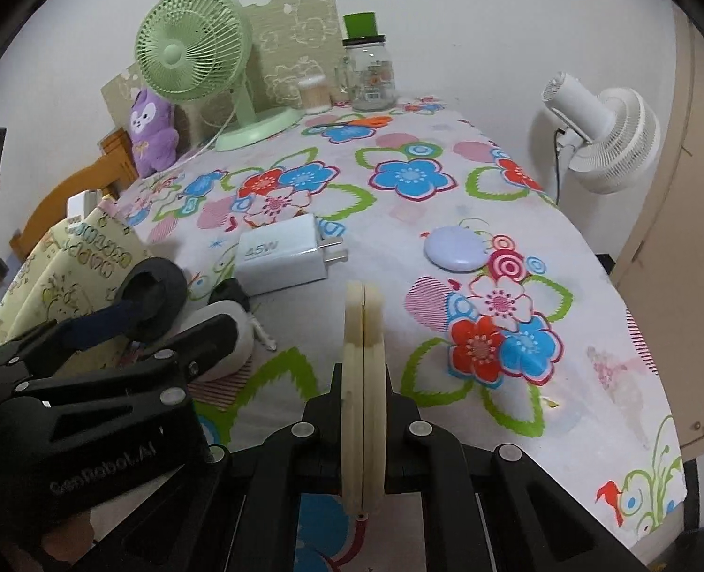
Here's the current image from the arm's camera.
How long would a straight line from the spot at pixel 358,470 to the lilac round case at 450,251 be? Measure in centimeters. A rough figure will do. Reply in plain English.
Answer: 15 cm or so.
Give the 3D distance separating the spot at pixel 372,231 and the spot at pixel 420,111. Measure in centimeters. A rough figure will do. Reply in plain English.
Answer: They're about 33 cm apart.
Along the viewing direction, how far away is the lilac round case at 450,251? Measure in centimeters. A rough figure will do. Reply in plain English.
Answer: The lilac round case at 450,251 sits about 18 cm away.
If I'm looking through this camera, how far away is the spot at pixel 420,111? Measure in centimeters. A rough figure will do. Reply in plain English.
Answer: 40 cm, roughly.
